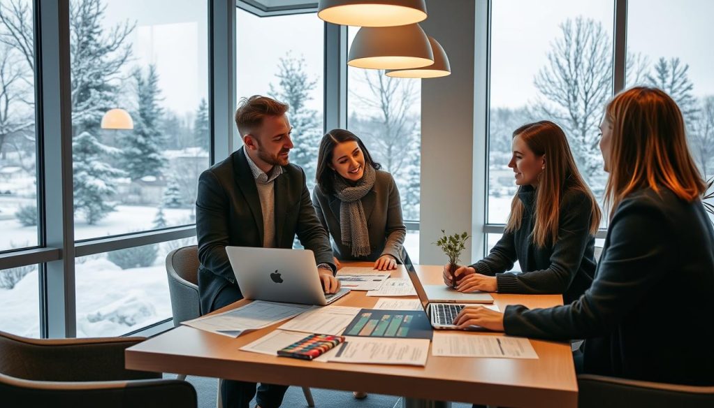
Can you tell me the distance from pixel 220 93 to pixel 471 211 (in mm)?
2118

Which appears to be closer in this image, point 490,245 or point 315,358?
point 315,358

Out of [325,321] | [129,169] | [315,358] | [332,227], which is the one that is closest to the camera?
[315,358]

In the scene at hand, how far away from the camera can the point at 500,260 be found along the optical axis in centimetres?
266

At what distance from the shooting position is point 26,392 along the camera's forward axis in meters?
1.41

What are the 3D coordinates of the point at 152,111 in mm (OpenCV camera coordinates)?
(-1390, -630, 4223)

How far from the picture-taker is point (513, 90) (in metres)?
4.84

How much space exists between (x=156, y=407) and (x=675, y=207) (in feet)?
4.41

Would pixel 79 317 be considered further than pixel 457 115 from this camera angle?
No

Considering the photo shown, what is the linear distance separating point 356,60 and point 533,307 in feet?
3.96

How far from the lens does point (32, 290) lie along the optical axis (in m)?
3.33

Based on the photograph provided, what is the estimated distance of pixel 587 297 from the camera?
5.23 ft

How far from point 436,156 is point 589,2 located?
1.60m

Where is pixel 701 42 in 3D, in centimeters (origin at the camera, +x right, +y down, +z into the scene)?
(243, -114, 438)

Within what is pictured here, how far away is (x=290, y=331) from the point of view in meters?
1.74

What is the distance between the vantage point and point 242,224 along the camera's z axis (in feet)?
8.63

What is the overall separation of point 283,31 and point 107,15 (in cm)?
184

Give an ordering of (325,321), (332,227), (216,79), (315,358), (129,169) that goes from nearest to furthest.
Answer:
(315,358) < (325,321) < (332,227) < (129,169) < (216,79)

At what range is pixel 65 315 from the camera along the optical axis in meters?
3.36

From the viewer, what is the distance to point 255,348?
5.15 feet

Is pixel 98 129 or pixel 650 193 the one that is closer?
pixel 650 193

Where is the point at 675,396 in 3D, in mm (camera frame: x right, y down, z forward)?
(710, 428, 1382)

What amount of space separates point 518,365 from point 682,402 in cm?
36
